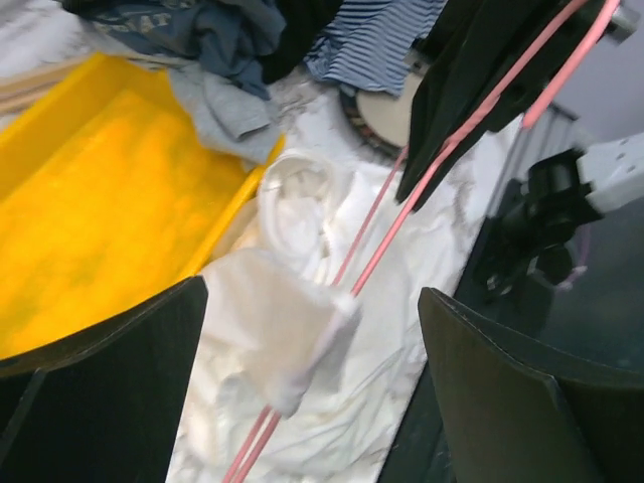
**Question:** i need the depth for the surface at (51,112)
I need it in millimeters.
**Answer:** 429 millimeters.

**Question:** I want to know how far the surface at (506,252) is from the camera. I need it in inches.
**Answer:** 21.3 inches.

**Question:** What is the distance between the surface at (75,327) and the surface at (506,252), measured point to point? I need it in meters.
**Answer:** 0.528 meters.

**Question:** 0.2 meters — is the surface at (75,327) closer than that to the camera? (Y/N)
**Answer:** N.

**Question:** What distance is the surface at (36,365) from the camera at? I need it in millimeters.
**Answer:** 77 millimeters.

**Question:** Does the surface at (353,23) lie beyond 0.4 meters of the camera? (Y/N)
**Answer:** Y.

